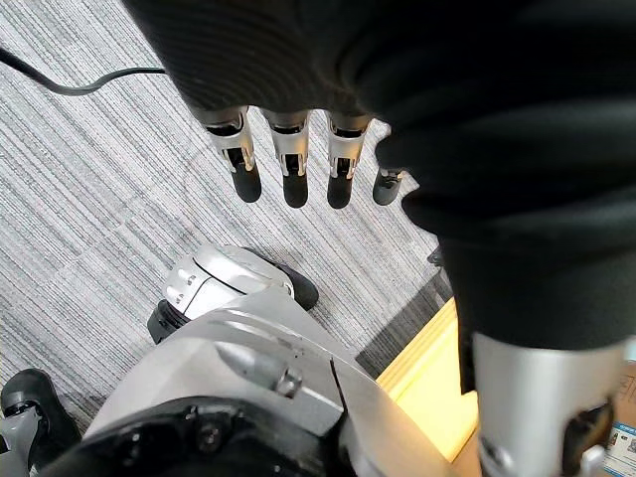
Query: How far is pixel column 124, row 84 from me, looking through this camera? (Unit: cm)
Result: 51 cm
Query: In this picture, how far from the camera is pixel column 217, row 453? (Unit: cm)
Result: 6 cm
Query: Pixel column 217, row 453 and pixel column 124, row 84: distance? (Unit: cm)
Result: 64 cm
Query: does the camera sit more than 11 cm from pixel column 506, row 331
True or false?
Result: false
